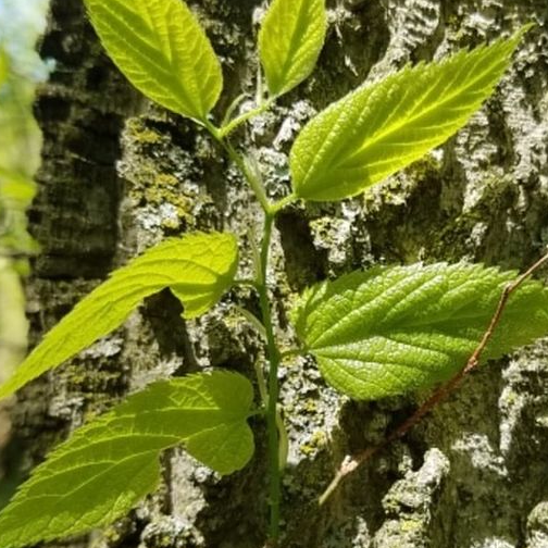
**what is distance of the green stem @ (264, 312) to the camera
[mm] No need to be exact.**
151

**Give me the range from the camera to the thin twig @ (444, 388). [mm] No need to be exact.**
172

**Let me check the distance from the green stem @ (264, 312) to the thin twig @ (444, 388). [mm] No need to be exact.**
44

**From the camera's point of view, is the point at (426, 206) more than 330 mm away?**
No

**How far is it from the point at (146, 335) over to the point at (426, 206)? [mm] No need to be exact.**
80

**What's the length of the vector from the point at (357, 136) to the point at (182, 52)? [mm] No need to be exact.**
36

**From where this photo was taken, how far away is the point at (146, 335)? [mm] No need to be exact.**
203

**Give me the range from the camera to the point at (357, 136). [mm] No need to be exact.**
144

